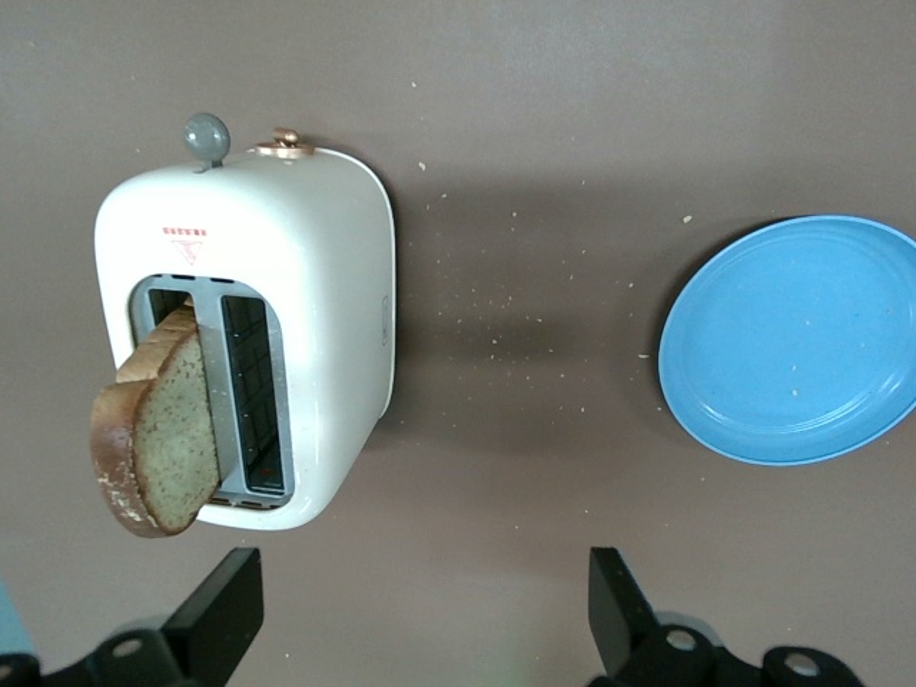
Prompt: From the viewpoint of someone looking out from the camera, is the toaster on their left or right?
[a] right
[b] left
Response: [b]

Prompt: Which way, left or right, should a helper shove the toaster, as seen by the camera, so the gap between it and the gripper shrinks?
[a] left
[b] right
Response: [b]

